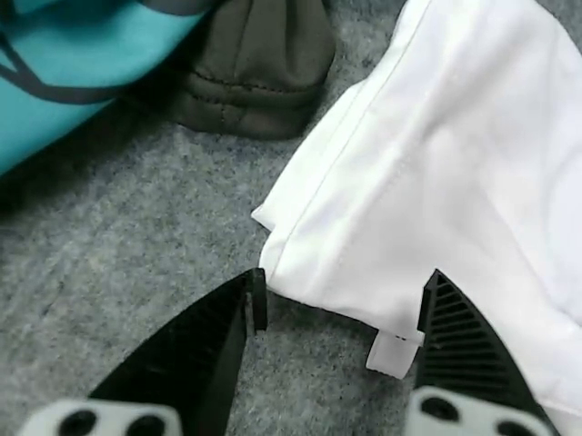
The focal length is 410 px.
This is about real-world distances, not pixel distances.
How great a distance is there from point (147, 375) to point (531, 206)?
14.8 cm

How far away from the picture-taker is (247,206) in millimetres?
150

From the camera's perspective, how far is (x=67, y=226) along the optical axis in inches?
5.53

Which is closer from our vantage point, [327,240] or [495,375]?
[495,375]

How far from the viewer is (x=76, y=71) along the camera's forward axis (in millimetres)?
108

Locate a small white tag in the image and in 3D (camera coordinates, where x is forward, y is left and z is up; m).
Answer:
(393, 352), at (0.157, -0.043, -0.053)

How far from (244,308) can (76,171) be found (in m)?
0.075

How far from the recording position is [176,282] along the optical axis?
0.146 meters

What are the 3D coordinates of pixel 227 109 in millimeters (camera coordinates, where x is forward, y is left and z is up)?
(130, 17, 33)

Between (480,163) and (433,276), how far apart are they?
0.054m

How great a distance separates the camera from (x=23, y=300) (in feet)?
0.457

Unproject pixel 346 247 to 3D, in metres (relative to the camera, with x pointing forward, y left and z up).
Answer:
(0.135, -0.021, -0.011)

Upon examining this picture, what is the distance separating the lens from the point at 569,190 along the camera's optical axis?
0.526ft

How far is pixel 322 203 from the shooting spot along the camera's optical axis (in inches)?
5.29

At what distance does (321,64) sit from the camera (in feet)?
0.433

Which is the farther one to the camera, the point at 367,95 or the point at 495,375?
the point at 367,95

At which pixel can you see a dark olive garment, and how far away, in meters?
[255, 64], 0.123 meters

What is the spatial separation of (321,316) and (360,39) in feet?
0.343

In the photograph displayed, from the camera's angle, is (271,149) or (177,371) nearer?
(177,371)
